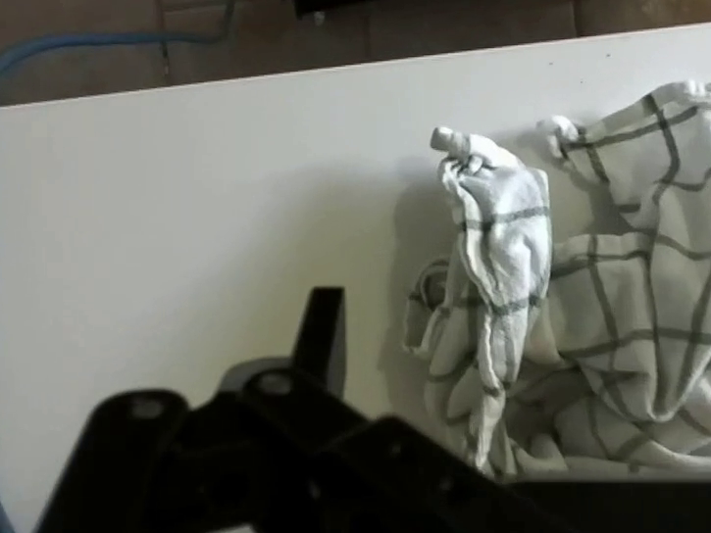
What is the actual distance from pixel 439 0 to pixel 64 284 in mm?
784

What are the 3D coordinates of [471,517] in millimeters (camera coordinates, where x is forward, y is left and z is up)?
(80, -13, -28)

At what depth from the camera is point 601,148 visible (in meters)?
0.331

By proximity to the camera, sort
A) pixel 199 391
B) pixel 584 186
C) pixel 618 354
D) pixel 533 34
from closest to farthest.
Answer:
1. pixel 618 354
2. pixel 584 186
3. pixel 199 391
4. pixel 533 34

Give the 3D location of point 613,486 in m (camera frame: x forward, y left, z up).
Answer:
(0.094, -0.034, -0.029)

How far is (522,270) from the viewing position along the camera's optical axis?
11.53 inches

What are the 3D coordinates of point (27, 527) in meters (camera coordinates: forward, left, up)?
(0.416, 0.181, -0.145)

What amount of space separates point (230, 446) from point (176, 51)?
3.437 feet

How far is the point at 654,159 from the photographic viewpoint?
324mm

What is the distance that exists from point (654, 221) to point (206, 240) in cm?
21.7

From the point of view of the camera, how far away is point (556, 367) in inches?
13.07

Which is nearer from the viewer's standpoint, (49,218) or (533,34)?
(49,218)

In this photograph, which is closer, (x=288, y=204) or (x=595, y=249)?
(x=595, y=249)

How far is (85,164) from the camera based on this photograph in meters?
0.375

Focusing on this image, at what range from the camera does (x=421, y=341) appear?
355 millimetres

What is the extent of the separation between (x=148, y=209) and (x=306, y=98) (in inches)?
3.92

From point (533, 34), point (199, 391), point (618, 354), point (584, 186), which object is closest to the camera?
point (618, 354)

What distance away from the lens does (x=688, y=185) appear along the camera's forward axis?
0.976 feet

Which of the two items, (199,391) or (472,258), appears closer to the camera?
(472,258)

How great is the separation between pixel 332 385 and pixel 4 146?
1.032 feet

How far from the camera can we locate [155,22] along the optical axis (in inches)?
42.02

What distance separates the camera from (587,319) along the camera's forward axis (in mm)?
311

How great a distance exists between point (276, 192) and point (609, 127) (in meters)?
0.165
